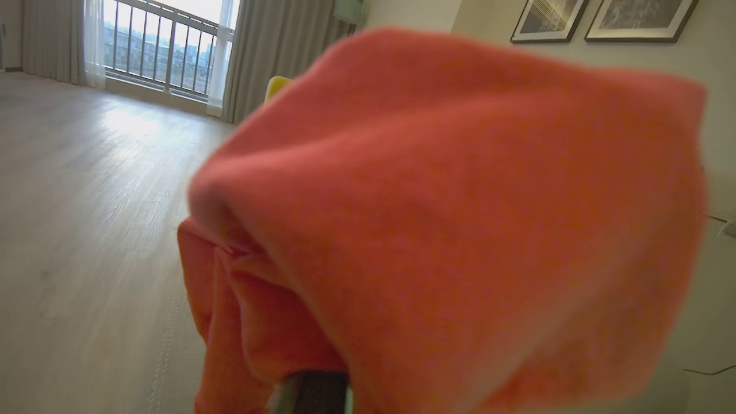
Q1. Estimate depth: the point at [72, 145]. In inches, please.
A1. The camera is 55.1in from the point at [72, 145].

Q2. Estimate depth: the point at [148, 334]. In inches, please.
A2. The camera is 25.4in from the point at [148, 334].

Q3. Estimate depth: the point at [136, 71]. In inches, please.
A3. The camera is 112.8in from the point at [136, 71].

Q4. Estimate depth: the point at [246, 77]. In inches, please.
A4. The camera is 126.4in from the point at [246, 77].

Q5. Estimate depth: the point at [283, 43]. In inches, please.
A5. The camera is 127.3in from the point at [283, 43].

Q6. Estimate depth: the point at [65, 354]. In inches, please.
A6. The camera is 21.3in from the point at [65, 354].

